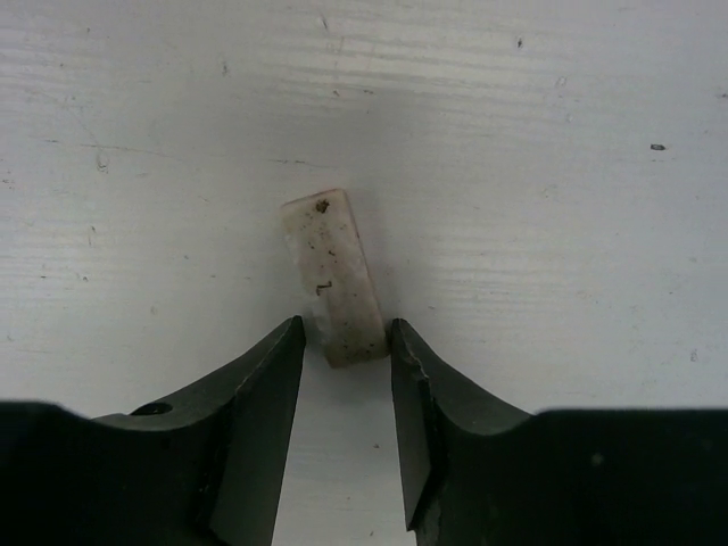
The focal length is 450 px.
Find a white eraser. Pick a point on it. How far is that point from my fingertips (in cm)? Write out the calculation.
Where the fingertips would meet: pixel (345, 329), depth: about 14.9 cm
White eraser: pixel (322, 236), depth: about 13.3 cm
Ahead = object depth - fingertip depth = 13.3 - 14.9 = -1.6 cm
Right of the fingertips: about -0.6 cm
Down from the fingertips: about -3.0 cm
Straight-line distance = sqrt(ahead^2 + right^2 + down^2) = sqrt((-1.6)^2 + (-0.6)^2 + (-3.0)^2) = 3.5 cm
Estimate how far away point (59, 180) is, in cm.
13.4
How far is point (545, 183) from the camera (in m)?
0.133
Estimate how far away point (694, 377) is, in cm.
15.4
